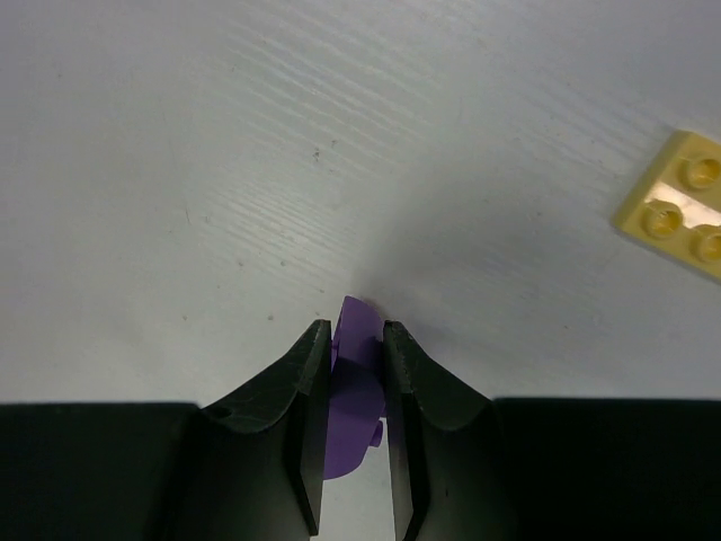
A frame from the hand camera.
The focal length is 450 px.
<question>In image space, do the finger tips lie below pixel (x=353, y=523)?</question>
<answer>Nope.</answer>
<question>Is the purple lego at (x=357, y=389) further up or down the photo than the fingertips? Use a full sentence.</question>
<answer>The purple lego at (x=357, y=389) is further down in the photo.</answer>
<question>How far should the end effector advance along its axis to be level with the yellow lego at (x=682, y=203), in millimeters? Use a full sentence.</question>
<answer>Only counting the approach direction, the yellow lego at (x=682, y=203) is forward of the fingertip plane by 15 millimeters.</answer>
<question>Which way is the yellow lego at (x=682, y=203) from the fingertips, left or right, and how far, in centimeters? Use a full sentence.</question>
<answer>The side-to-side move that centers the gripper on the yellow lego at (x=682, y=203) is 9 centimeters to the right.</answer>
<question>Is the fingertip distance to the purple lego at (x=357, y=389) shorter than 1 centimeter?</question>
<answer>nope</answer>
